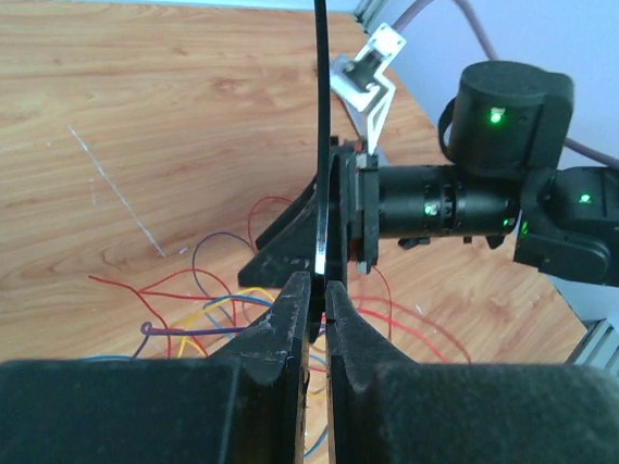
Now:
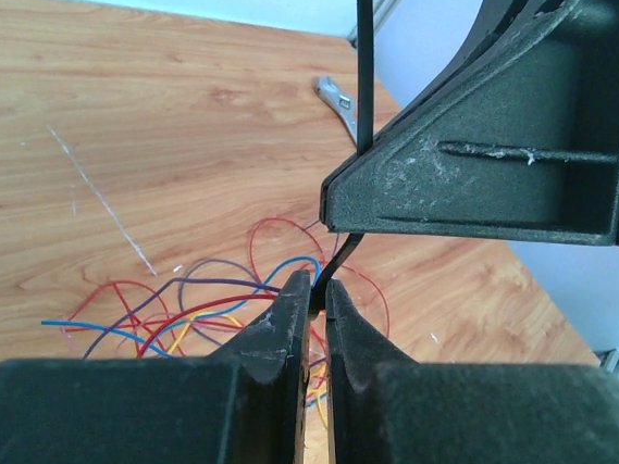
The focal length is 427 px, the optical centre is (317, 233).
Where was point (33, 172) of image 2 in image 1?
[58, 169]
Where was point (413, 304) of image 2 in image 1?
[401, 278]
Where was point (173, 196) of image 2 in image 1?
[179, 185]
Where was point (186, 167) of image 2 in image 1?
[191, 158]
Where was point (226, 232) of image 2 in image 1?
[227, 216]
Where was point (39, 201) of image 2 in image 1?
[64, 195]
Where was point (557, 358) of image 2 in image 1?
[542, 326]
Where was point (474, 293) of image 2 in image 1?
[463, 267]
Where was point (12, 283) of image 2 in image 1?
[46, 266]
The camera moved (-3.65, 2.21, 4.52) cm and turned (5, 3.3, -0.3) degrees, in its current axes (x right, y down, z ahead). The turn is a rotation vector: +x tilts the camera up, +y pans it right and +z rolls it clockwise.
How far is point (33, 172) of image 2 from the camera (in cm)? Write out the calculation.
Match in image 1: (58, 169)
Lens distortion: small
With the camera's turn undone = (58, 169) rotated by (-5, -3.3, 0.3) degrees = (26, 204)
Parallax in y = 204 − 172 = 32 px
Pixels from centre = 204 − 233 = -29 px
Depth = (focal length × move down − pixels from centre × move ahead) ÷ parallax = (427 × 2.21 − (-29) × 4.52) ÷ 32 = (943.67 − (-131.08)) ÷ 32 = 1074.75 ÷ 32 = 33.6 cm
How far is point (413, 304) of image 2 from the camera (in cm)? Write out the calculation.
Match in image 1: (401, 278)
Lens distortion: small
With the camera's turn undone = (401, 278) rotated by (-5, -3.3, 0.3) degrees = (376, 316)
Parallax in x = 376 − 413 = -37 px
Pixels from centre = 376 − 317 = 59 px
Depth = (focal length × move right − pixels from centre × move ahead) ÷ parallax = (427 × (-3.65) − 59 × 4.52) ÷ (-37) = (-1558.55 − 266.68) ÷ (-37) = -1825.23 ÷ (-37) = 49.3 cm
